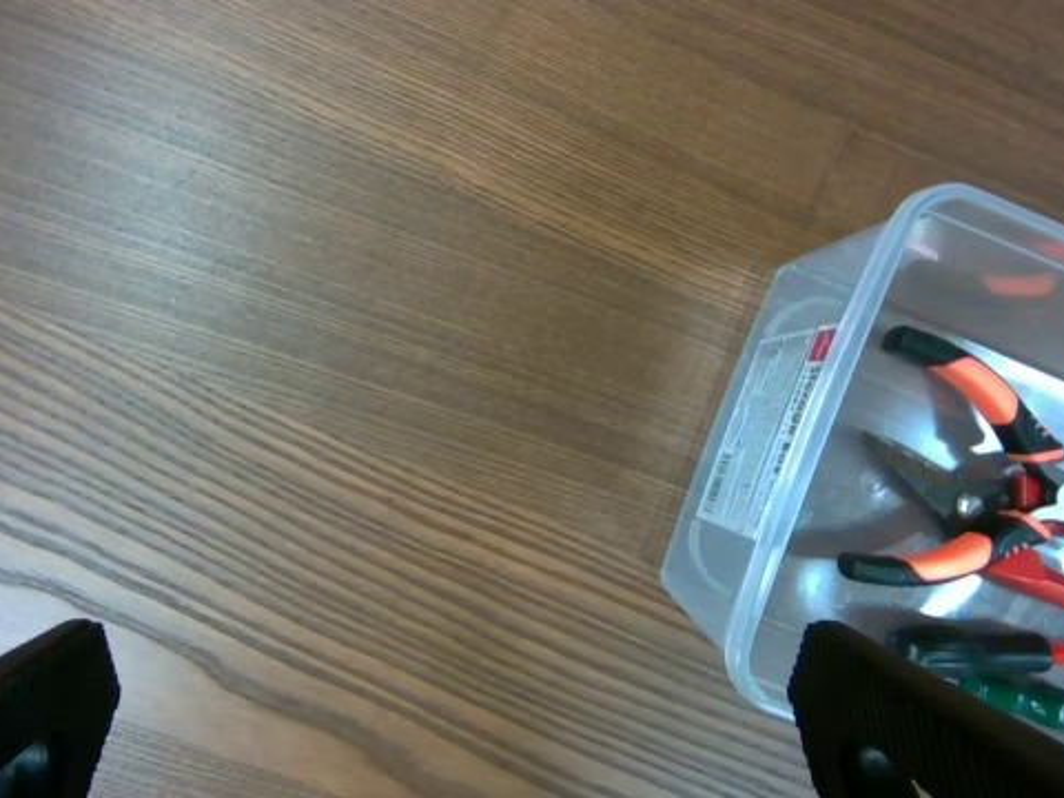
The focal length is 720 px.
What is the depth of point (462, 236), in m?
0.32
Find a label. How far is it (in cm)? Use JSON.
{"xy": [752, 455], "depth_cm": 26.8}
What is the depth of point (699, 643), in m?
0.33
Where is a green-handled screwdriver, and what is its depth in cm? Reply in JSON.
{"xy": [1058, 708], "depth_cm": 33.6}
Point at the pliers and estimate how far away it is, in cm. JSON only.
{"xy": [1007, 524], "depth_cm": 31.7}
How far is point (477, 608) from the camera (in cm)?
32.3
